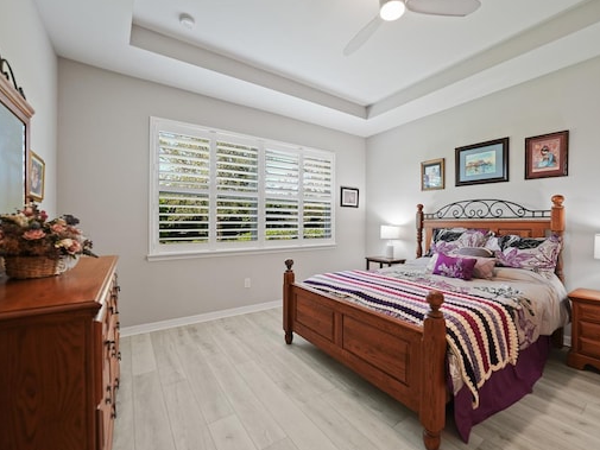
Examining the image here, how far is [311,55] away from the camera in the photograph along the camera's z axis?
3086 millimetres

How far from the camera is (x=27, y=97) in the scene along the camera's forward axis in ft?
6.72

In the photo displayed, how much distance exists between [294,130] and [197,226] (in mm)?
2002

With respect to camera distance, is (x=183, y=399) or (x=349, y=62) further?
(x=349, y=62)

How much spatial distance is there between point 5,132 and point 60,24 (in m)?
1.53

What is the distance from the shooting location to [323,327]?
2.45 metres

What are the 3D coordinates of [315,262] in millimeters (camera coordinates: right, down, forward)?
(258, 608, 4681)

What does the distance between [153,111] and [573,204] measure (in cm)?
452

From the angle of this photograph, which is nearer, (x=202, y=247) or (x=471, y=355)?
(x=471, y=355)

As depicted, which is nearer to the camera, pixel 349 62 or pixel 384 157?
pixel 349 62

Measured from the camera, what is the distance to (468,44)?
9.34 ft

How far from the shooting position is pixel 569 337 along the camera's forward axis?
9.16 ft

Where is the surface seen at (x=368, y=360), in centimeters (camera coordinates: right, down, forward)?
(48, 93, 198)

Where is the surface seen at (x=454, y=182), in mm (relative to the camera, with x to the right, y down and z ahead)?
(2065, -572, 3819)

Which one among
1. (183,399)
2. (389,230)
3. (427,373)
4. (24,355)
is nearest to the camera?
(24,355)

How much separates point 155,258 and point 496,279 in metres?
3.54

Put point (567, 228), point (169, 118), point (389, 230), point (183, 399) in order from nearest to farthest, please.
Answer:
point (183, 399) → point (567, 228) → point (169, 118) → point (389, 230)

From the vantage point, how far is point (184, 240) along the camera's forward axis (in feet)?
11.7

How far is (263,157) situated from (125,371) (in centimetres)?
286

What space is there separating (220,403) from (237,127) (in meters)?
3.13

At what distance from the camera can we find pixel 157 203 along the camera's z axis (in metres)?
3.39

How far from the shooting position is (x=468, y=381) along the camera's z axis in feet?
5.08

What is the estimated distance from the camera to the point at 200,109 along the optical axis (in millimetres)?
3639
